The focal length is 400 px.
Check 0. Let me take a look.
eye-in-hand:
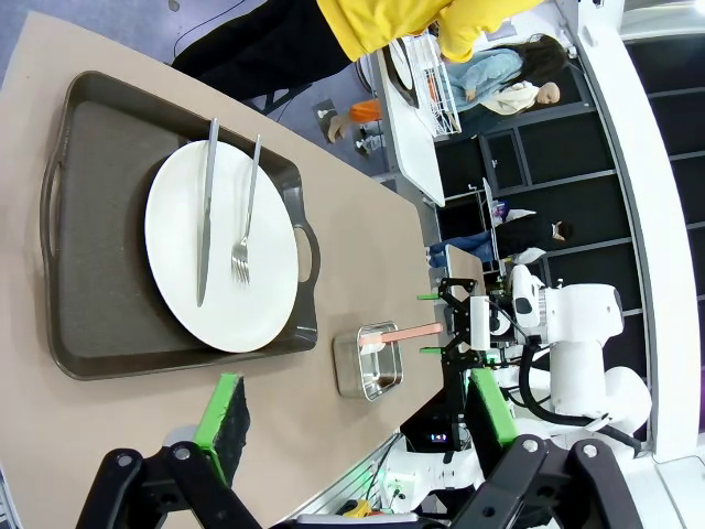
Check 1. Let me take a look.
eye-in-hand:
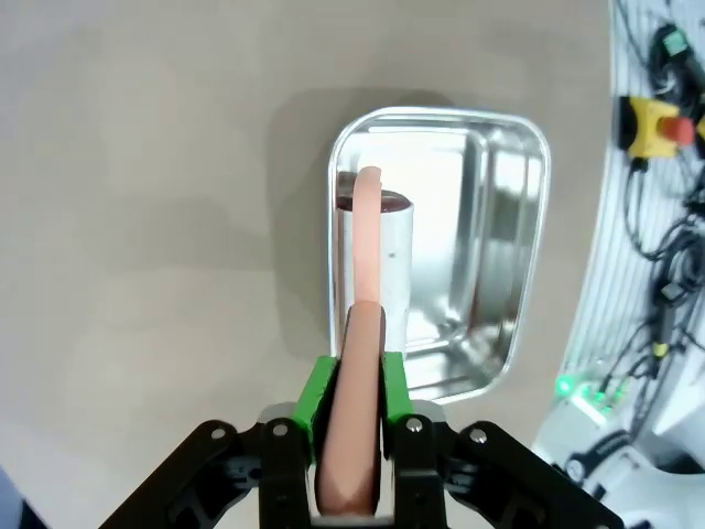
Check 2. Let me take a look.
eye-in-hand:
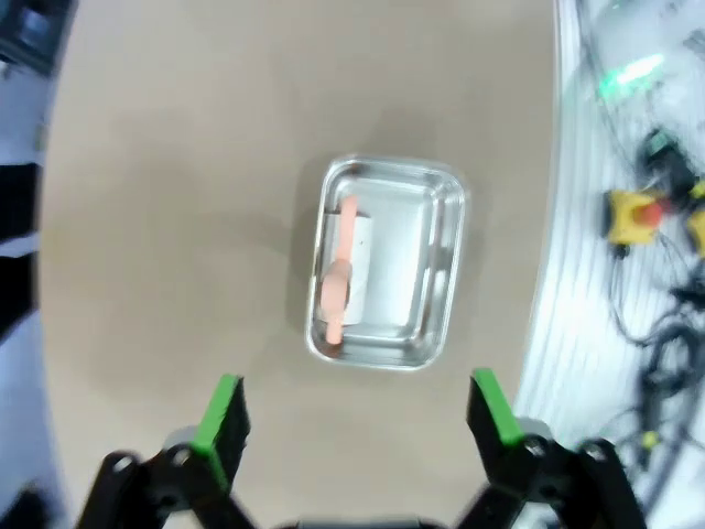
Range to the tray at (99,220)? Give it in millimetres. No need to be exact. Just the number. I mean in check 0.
324
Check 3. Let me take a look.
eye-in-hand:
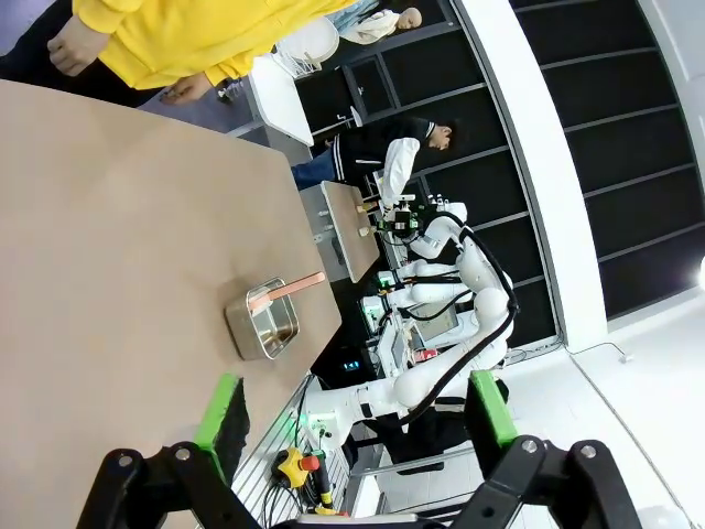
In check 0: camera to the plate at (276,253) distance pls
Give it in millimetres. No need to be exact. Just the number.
538
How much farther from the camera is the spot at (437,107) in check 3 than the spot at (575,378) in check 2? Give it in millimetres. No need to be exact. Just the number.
3240
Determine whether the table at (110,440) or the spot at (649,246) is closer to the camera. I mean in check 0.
table at (110,440)
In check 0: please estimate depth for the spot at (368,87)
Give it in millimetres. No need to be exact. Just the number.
3311
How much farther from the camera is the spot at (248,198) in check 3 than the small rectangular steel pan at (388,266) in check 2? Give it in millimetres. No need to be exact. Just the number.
486
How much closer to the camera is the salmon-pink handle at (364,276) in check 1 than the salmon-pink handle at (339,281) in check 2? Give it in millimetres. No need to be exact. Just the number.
160
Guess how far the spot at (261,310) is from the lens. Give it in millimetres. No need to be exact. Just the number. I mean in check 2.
408
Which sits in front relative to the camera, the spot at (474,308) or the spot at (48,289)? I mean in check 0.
spot at (48,289)
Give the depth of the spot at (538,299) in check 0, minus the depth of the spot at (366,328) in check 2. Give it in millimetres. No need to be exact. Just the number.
138
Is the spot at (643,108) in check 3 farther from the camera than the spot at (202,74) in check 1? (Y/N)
Y
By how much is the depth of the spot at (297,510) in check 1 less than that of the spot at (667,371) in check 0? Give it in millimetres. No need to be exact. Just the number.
2901
